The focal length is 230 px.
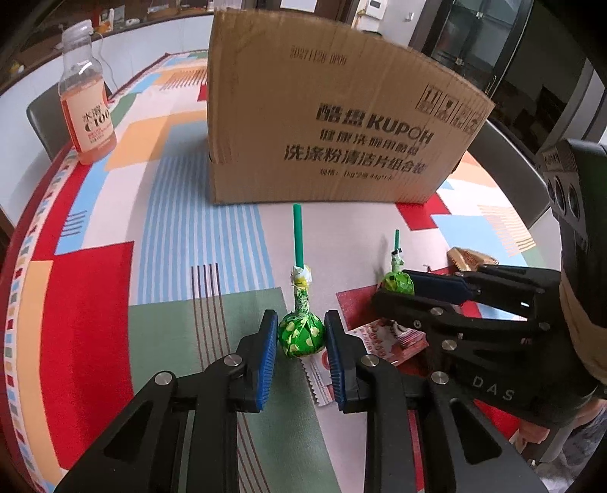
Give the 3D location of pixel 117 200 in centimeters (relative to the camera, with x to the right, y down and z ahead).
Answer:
(-17.4, -5.5, 16.7)

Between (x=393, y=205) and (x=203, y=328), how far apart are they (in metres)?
0.21

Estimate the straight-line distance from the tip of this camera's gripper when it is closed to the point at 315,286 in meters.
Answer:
0.04

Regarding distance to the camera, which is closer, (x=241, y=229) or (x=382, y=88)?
(x=382, y=88)

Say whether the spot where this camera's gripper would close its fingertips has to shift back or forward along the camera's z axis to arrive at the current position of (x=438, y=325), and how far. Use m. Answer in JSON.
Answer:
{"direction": "back", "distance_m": 0.040}

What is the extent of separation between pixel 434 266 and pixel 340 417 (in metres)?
0.16

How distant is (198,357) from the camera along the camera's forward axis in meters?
0.12

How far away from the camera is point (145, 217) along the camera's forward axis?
16.4 centimetres

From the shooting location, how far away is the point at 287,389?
0.12m

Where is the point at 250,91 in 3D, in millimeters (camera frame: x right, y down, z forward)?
(-28, -93, 104)

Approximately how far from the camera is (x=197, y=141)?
23.0 centimetres

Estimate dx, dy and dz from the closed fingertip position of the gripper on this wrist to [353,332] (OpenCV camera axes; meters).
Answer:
(0.033, 0.011, 0.007)

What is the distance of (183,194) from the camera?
0.603 ft

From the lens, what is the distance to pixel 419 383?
68mm

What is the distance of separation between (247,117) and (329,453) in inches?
8.18

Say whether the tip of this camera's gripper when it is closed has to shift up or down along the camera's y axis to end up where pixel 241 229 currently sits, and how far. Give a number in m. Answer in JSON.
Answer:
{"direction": "up", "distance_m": 0.057}

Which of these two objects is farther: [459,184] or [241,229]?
[459,184]

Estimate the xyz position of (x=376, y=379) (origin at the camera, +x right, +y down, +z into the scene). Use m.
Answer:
(0.026, 0.041, 0.069)

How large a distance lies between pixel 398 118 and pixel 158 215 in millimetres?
203

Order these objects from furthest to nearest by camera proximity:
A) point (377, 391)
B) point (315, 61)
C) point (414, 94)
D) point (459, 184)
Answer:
point (459, 184) → point (414, 94) → point (315, 61) → point (377, 391)

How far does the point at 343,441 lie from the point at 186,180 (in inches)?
9.64

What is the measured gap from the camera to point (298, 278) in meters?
0.11

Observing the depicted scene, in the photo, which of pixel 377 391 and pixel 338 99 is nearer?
pixel 377 391

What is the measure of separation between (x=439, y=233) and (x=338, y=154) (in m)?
0.15

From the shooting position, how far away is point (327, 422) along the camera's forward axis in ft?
0.38

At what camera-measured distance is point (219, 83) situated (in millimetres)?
95

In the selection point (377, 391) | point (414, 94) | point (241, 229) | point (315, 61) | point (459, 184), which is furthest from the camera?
point (459, 184)
